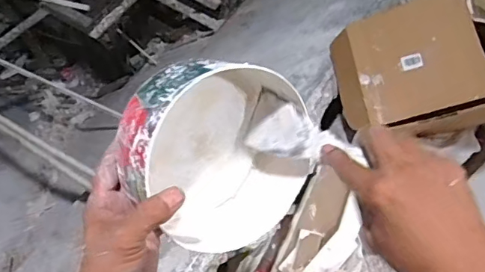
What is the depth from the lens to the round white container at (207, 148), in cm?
47.8
